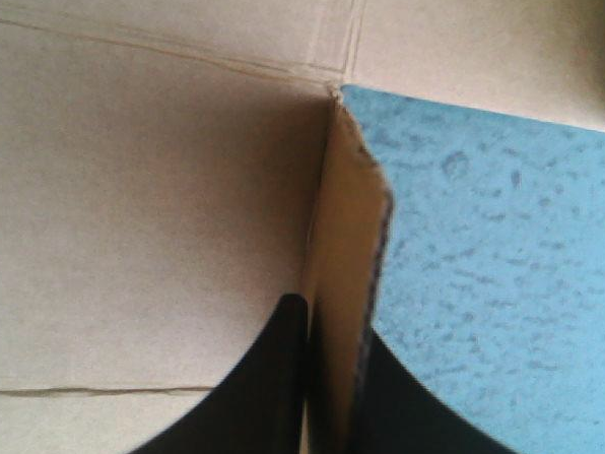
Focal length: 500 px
Q: camera to point [80, 224] distance pls
(in cm)
A: 13.4 centimetres
Q: Which of point [44, 197] and point [441, 121] is at the front, depth-wise?
A: Point [44, 197]
Q: What's the z-distance of point [10, 195] from the camera in cm?
A: 12.7 centimetres
Q: Which one is deeper in the image, point [203, 354] or point [492, 319]?
A: Point [492, 319]
Q: the depth at point [43, 413] in cm?
A: 15.0 centimetres
Q: Distance between point [492, 319] and point [44, 197] please
(in cm)
A: 15.1 centimetres
Q: Please estimate how far point [203, 354] lies from point [80, 224]. (in cm)
A: 5.4 centimetres
